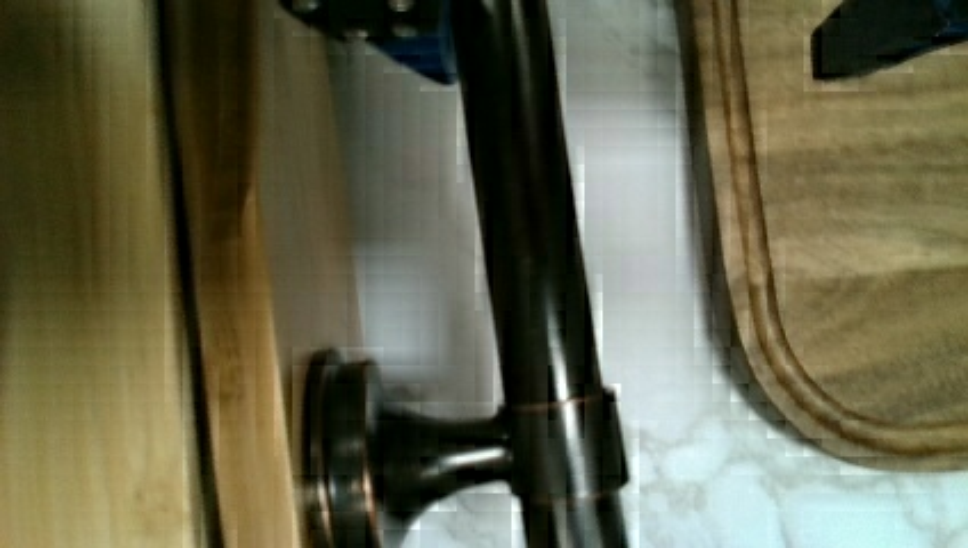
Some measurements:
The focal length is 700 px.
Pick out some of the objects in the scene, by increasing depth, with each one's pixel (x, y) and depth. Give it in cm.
1. wooden cabinet: [99, 434]; 9.9 cm
2. dark bronze metal handle: [373, 466]; 13.7 cm
3. wooden cutting board: [841, 206]; 22.4 cm

